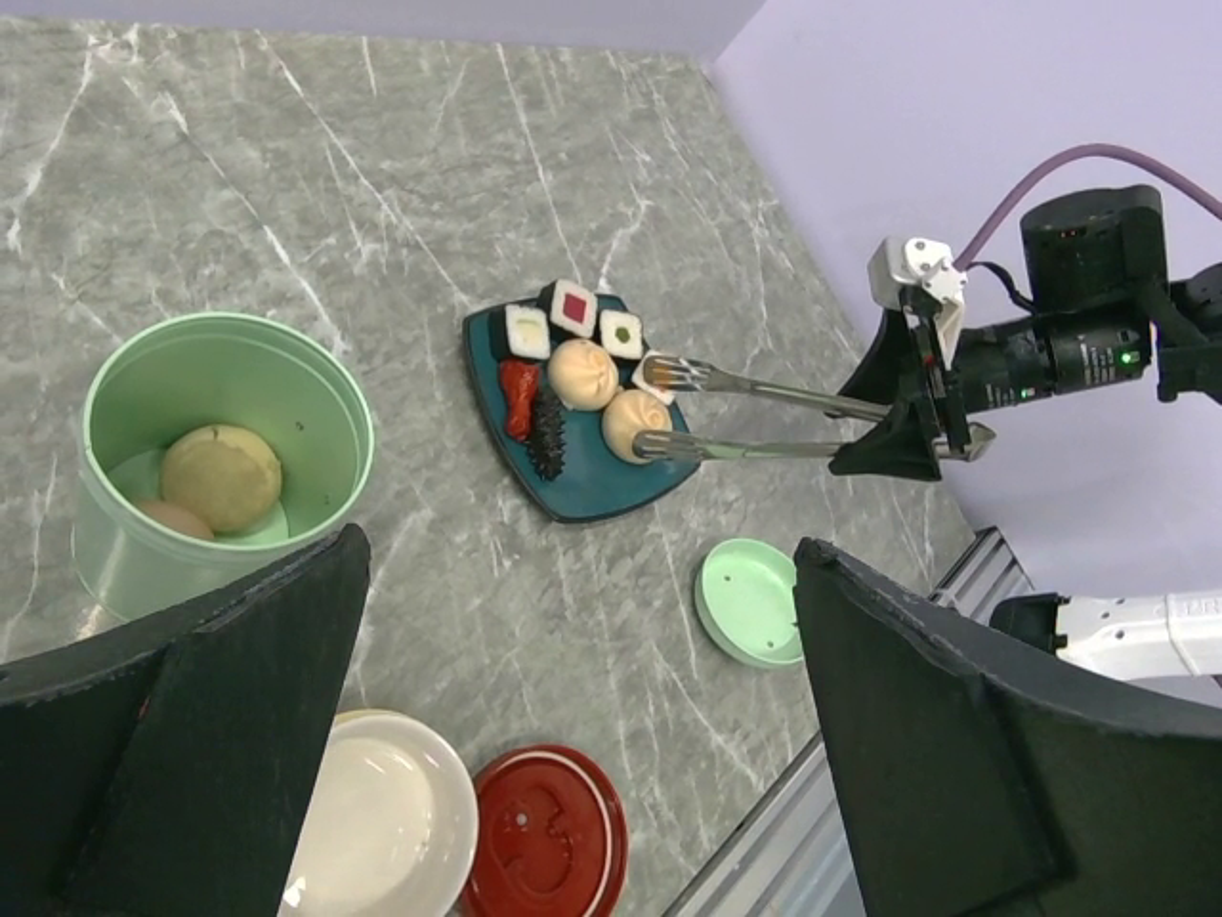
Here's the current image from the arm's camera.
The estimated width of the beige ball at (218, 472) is 55 millimeters.
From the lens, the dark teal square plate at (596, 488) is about 570 millimeters away.
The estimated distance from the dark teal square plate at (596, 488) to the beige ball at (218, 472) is 269 millimeters.
